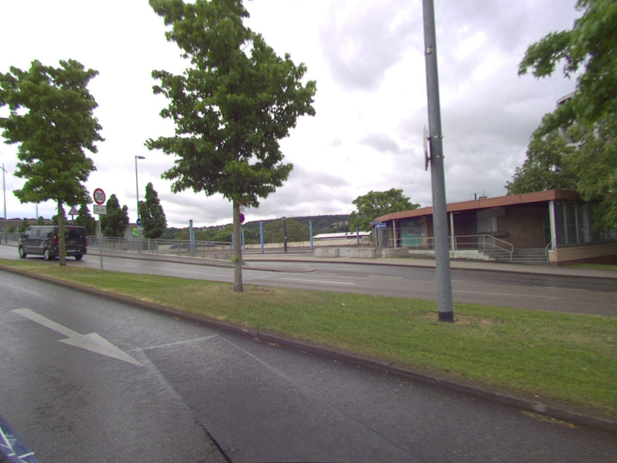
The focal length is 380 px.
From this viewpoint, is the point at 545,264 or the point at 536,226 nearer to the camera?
the point at 545,264

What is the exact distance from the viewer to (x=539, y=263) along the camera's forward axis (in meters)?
20.6

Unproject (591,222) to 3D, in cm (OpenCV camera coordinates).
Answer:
(1578, -49, 2183)

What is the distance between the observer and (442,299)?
407 inches

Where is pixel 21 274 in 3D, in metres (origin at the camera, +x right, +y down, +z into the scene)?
(-9.68, 1.40, 12.75)

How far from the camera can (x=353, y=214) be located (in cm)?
6327

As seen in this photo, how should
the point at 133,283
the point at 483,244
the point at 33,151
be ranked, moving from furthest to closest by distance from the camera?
the point at 483,244
the point at 33,151
the point at 133,283

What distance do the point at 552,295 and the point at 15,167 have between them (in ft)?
59.5

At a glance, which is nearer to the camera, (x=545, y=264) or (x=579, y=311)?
(x=579, y=311)

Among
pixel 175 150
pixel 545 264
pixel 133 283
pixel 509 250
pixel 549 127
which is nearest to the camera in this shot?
pixel 549 127

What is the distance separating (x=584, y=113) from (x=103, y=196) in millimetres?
14212

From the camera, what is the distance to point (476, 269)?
64.3 feet

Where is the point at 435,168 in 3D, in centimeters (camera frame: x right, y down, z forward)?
(200, -96, 611)

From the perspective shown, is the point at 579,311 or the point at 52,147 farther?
the point at 52,147

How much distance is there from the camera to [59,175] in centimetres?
1412

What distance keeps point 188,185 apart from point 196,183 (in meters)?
0.18

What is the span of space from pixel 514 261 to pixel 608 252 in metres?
5.81

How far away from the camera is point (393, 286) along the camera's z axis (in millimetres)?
13080

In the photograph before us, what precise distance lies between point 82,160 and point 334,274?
1128cm

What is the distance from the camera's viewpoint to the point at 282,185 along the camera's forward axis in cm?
940

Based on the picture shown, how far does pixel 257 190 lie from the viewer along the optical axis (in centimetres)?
870

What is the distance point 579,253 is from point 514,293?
12.1 meters

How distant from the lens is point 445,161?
613cm
